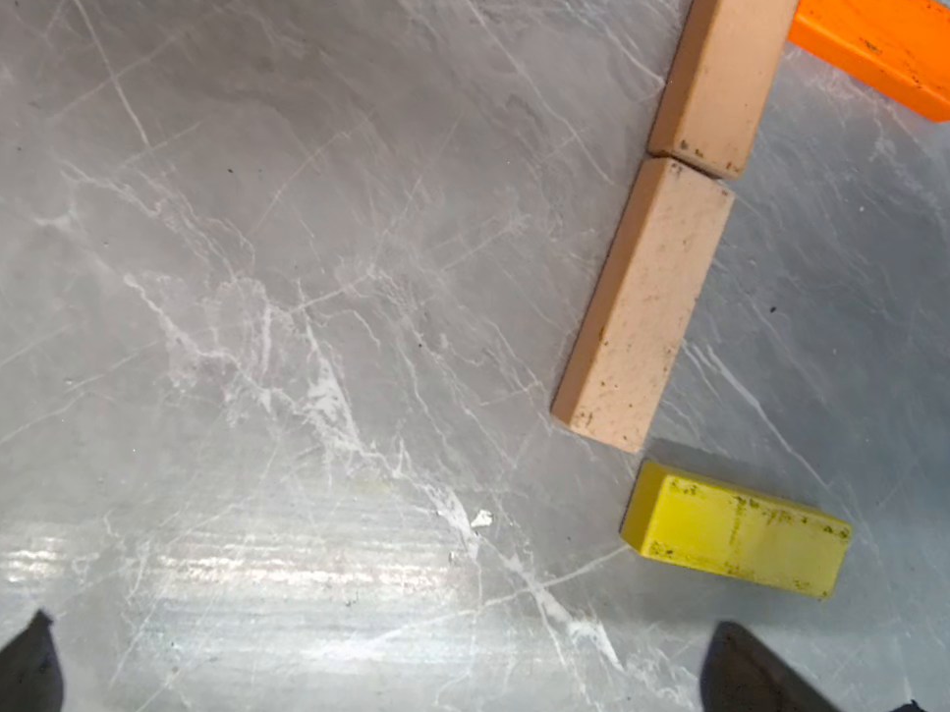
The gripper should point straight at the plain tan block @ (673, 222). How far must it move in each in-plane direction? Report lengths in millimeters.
94 right / 9 up
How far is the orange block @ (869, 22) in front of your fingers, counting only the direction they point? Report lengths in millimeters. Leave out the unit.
176
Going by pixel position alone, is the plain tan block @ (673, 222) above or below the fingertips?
above
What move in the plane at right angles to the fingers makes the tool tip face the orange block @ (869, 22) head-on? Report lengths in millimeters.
165 right / 62 up
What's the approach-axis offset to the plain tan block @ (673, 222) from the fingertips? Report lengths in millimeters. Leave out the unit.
139
